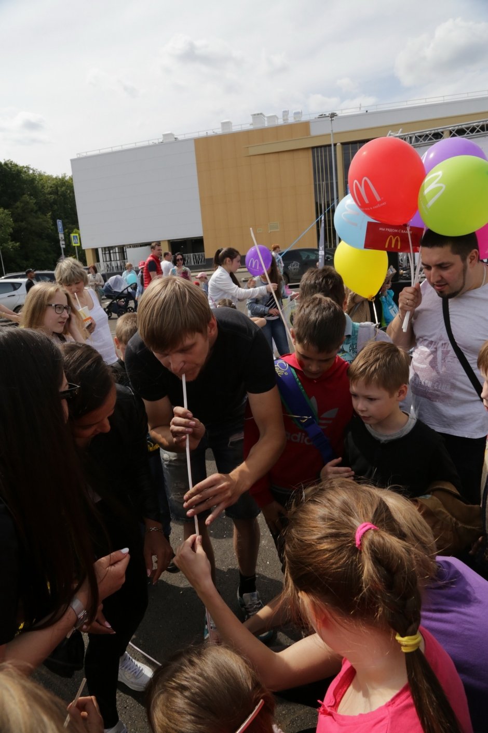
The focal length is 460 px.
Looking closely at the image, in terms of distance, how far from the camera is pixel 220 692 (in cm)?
95

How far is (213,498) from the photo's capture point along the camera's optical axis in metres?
1.68

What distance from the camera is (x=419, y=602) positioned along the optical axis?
93cm

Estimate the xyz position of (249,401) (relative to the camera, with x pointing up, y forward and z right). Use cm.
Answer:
(-16, 207, 2)

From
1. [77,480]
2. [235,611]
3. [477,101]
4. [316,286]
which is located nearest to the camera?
[77,480]

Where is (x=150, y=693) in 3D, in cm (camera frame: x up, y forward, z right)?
(-76, 106, -22)

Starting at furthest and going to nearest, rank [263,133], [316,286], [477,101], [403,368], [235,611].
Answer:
[263,133]
[477,101]
[316,286]
[235,611]
[403,368]

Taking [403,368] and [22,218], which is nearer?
[403,368]

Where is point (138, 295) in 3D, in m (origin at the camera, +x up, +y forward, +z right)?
(2.04, 13.00, -3.01)

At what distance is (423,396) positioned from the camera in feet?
7.66

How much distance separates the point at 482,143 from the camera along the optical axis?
7.39 m

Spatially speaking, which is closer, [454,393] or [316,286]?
[454,393]

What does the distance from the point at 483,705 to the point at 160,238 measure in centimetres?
4648

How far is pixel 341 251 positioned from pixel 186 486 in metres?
2.36

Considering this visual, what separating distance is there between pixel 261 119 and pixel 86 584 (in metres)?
44.8

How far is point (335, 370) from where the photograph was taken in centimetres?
216

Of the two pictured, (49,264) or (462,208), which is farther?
(49,264)

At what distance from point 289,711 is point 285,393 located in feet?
4.46

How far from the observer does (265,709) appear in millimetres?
980

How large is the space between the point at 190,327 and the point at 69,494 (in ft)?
2.40

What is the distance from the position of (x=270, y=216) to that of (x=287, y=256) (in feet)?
78.1

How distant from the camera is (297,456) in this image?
2170 millimetres

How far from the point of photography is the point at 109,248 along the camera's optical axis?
47.1 metres
